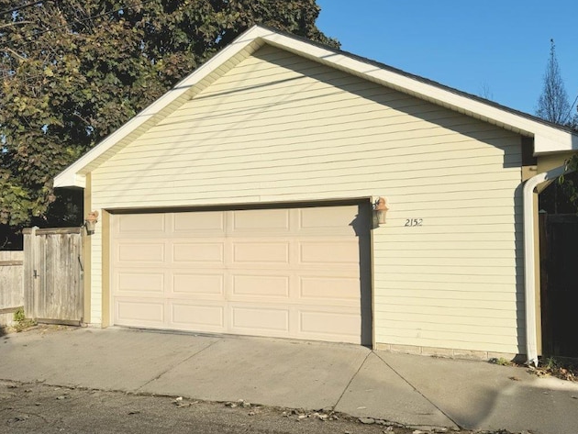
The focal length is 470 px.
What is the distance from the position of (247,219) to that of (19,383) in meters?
3.90

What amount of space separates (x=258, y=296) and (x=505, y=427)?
4243 mm

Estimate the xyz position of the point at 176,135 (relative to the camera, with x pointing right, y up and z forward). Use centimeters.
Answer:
(-198, 144, 824)

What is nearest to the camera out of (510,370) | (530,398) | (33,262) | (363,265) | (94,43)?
(530,398)

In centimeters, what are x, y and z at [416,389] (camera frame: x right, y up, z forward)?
(143, -193, 523)

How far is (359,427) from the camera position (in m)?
4.34

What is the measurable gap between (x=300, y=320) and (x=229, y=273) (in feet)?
4.78

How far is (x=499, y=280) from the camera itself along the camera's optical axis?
240 inches

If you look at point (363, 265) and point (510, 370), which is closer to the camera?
point (510, 370)

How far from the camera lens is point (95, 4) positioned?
39.7 feet

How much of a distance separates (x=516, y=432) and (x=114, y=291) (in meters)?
7.05

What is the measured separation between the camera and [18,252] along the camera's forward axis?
9.10 metres

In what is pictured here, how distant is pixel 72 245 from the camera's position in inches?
348

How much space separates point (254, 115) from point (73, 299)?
4.88 meters

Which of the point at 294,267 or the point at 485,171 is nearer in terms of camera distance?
the point at 485,171

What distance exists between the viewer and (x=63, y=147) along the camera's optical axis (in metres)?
10.5

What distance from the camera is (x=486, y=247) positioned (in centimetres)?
617

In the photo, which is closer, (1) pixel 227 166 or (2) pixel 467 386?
(2) pixel 467 386

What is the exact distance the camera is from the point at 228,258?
7.91 metres

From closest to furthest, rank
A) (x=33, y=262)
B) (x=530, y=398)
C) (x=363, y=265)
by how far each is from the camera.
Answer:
1. (x=530, y=398)
2. (x=363, y=265)
3. (x=33, y=262)

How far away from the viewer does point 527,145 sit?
598cm

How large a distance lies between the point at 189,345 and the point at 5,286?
4.20 metres

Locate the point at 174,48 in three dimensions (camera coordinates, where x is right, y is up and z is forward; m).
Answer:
(-3.09, 4.56, 12.63)
